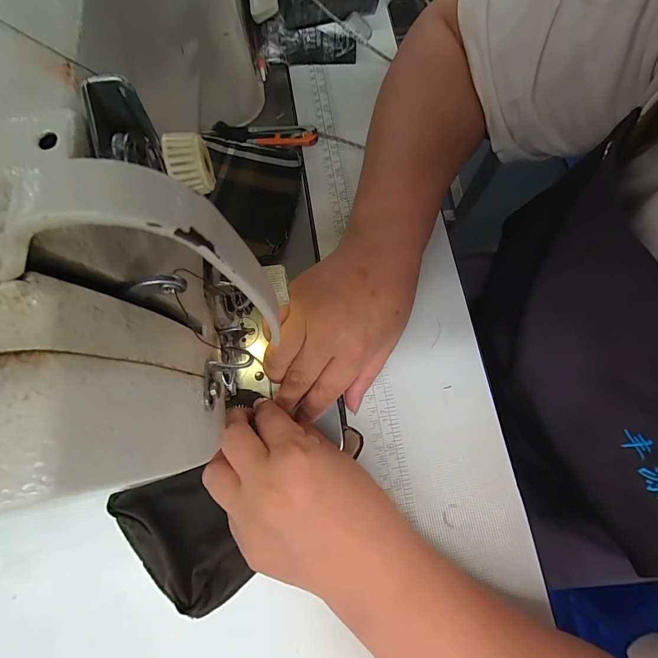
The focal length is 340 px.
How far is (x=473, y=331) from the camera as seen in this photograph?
0.28 metres

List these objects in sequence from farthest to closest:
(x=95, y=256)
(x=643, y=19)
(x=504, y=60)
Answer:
1. (x=504, y=60)
2. (x=643, y=19)
3. (x=95, y=256)

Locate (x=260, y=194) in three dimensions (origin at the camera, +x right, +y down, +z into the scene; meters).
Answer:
(-0.064, -0.126, 0.321)

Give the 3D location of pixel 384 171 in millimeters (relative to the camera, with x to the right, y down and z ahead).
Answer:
(43, -121, 265)

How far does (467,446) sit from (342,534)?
0.13 m

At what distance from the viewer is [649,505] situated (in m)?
0.20

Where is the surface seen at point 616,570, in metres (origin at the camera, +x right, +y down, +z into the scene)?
(0.306, 0.257, 0.366)

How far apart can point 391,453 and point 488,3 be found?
13.12 inches

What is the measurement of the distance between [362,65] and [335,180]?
138 mm

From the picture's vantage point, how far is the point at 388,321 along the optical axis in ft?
0.75

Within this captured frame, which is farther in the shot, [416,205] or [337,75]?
[337,75]

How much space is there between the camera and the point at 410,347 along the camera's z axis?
286 mm

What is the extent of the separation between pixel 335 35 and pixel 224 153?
0.16m

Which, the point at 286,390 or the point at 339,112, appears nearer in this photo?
the point at 286,390

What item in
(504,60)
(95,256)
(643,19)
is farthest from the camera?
(504,60)

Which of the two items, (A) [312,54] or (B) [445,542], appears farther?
(A) [312,54]

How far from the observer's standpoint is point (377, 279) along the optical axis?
23.3cm

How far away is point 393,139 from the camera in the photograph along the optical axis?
0.877 feet

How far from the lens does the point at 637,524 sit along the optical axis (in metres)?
0.21

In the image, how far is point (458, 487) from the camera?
25.8 centimetres

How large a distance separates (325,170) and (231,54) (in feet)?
0.39

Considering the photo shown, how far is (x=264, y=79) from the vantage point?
0.35 meters

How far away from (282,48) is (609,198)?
323mm
